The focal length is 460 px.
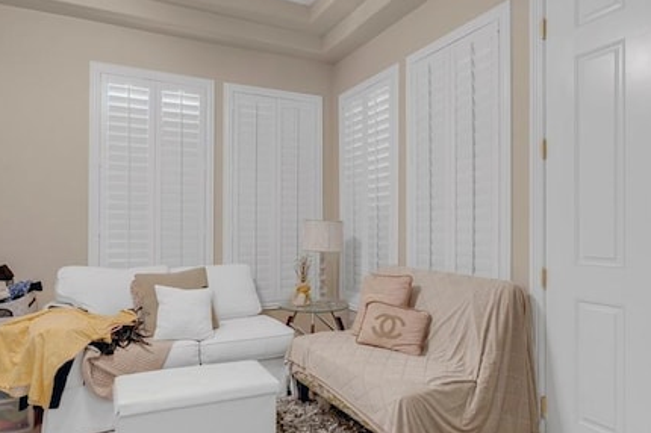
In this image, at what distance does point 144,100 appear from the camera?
3.80 metres

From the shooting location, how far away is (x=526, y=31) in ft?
8.29

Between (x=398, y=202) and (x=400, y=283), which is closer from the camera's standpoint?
(x=400, y=283)

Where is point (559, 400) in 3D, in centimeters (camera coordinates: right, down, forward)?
(119, 93, 231)

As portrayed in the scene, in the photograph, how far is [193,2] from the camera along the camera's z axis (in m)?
3.62

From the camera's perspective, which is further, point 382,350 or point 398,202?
point 398,202

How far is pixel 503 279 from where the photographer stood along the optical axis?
104 inches

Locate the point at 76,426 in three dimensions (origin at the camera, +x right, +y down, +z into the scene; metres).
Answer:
(-1.43, 1.20, 2.63)

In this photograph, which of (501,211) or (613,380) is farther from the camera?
(501,211)

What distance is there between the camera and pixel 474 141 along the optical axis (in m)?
2.87

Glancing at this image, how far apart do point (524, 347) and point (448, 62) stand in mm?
1855

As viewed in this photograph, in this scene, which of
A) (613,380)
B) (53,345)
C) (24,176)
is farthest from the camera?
(24,176)

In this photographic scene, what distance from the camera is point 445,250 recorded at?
3094mm

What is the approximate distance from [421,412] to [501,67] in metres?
1.93

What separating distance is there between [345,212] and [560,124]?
2.23 m

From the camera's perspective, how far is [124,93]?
3.74 metres

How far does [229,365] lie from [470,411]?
52.0 inches

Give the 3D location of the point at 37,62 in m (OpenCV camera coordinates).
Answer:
(-2.14, -1.14, 3.48)

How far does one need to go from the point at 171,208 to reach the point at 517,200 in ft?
8.84

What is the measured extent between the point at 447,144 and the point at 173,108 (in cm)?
229

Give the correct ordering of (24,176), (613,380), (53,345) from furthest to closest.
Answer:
(24,176)
(53,345)
(613,380)

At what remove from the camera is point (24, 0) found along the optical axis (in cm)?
333

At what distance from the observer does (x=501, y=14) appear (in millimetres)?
2662
